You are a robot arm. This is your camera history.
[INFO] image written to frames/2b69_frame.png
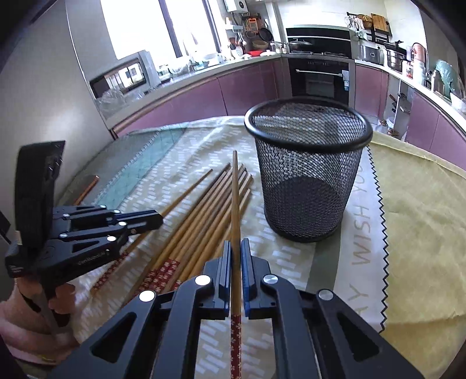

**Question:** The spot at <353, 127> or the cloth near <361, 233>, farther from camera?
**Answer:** The cloth near <361, 233>

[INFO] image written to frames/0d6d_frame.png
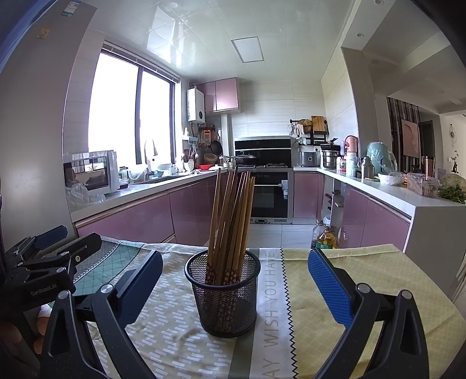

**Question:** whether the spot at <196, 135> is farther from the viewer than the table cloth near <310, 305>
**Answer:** Yes

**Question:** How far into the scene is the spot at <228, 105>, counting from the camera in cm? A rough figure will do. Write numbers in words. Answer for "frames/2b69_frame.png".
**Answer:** One hundred twelve centimetres

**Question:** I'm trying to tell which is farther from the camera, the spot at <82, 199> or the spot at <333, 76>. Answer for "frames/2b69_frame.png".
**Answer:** The spot at <333, 76>

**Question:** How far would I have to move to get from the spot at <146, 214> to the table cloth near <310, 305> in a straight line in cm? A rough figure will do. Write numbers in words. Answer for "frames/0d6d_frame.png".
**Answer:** Ninety-nine centimetres

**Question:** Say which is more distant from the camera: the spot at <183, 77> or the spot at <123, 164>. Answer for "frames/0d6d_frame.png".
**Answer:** The spot at <183, 77>

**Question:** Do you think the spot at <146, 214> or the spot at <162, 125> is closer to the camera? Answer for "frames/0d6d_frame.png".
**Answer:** The spot at <146, 214>

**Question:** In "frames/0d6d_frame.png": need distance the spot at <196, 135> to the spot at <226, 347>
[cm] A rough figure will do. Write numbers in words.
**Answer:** Two hundred eighty-four centimetres

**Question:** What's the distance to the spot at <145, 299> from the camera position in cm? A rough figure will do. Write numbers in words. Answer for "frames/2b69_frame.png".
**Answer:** Six centimetres

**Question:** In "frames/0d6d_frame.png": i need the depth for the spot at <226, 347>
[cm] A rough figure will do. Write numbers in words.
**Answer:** Seventeen centimetres

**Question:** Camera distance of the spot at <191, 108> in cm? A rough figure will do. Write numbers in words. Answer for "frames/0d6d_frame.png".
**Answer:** Two hundred thirty-five centimetres

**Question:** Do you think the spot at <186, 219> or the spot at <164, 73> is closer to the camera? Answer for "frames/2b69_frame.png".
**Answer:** The spot at <186, 219>

